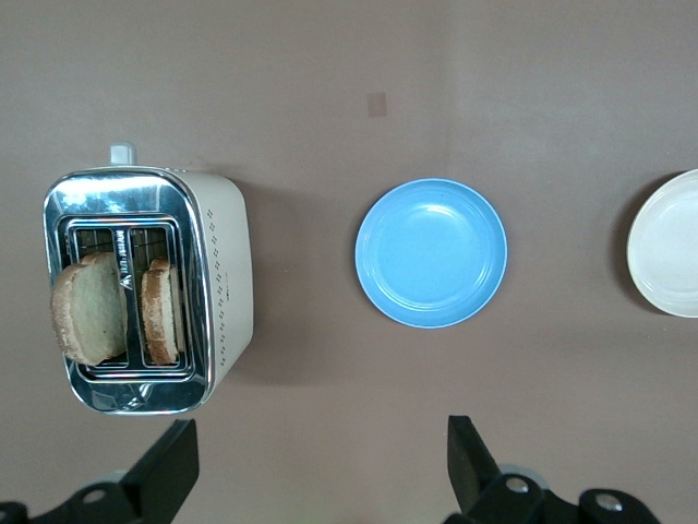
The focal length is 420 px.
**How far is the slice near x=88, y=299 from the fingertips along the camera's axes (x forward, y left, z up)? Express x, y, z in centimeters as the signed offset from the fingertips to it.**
(22.7, 23.6, 3.2)

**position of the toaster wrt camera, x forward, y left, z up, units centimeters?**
(39.1, 19.6, 5.0)

